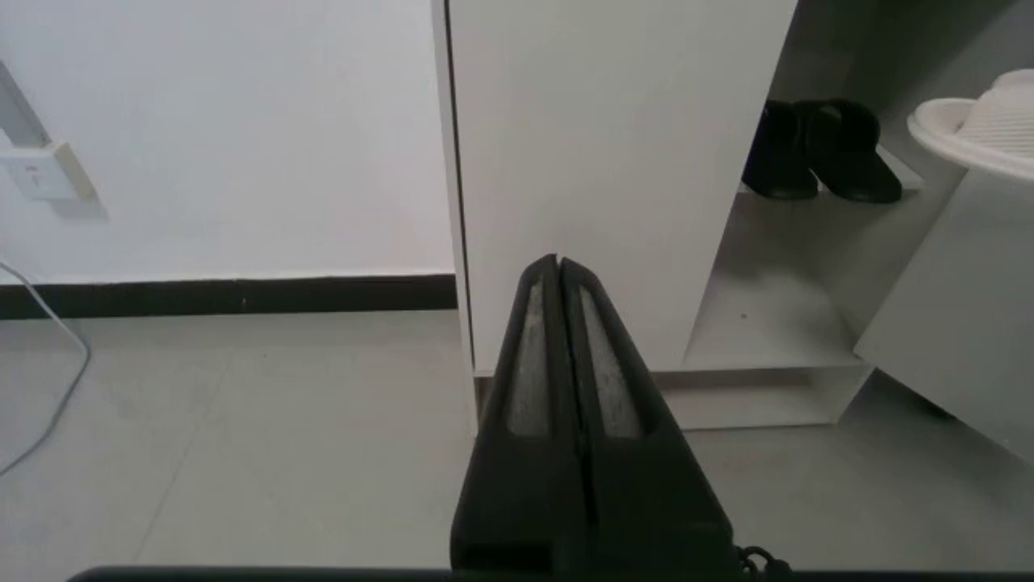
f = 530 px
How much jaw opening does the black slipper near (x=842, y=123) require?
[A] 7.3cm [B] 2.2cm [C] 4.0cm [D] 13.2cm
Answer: A
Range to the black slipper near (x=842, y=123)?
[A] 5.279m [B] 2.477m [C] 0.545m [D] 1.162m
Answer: C
